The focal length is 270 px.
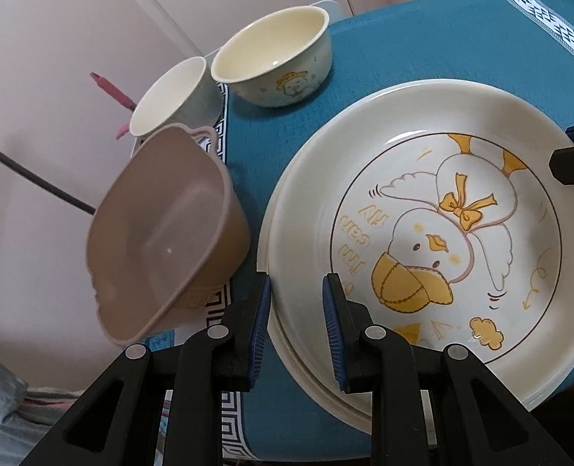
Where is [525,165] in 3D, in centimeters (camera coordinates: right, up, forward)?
(12.6, 3.4, 10.2)

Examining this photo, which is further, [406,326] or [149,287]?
[149,287]

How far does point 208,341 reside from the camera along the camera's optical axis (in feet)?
0.242

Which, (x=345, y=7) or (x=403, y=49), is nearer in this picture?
(x=403, y=49)

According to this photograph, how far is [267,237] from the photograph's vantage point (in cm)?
12.6

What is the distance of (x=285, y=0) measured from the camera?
719 millimetres

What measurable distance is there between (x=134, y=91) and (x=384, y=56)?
78.0 centimetres

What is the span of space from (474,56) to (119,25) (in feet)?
3.201

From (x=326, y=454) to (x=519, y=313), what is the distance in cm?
12.8

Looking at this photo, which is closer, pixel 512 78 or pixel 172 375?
pixel 172 375

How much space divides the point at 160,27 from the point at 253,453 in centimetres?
116.3

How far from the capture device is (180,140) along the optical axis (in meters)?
0.193

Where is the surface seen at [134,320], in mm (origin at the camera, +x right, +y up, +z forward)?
(-109, -63, 168)

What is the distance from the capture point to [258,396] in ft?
0.489

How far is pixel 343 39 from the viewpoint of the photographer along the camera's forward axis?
22.7 centimetres

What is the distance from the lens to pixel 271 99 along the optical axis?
203mm

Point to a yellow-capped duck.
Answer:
(431, 246)

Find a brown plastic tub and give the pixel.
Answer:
[164,233]

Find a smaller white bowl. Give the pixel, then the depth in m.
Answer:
[168,95], 0.266 m

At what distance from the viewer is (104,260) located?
18.7cm
